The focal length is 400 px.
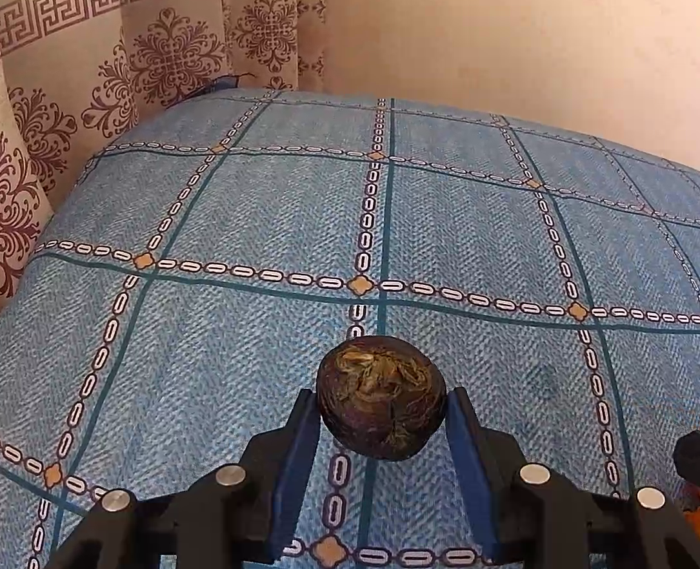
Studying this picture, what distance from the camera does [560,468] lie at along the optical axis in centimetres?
14.4

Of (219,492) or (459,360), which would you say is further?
(459,360)

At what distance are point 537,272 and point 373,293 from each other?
0.106 metres

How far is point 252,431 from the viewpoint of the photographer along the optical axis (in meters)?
0.153

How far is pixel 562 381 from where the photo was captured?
175 mm

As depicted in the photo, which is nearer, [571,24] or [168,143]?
[168,143]

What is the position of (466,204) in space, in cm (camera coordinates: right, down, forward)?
(7.9, -5.6, 26.2)

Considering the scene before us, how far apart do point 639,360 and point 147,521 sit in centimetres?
24.2

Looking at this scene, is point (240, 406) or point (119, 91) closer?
point (240, 406)

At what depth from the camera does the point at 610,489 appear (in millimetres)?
134

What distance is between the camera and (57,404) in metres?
0.148

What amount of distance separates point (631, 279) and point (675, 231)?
11.9 cm

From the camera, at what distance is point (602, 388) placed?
0.562 feet

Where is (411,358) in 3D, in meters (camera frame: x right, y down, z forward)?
(0.019, 0.022, 0.118)

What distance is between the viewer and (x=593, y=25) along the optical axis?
704 millimetres

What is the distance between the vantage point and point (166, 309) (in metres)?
0.192

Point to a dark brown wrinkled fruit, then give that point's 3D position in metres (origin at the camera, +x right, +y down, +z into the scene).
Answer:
[382, 396], at (0.009, 0.032, 0.109)

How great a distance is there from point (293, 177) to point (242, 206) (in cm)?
4.5
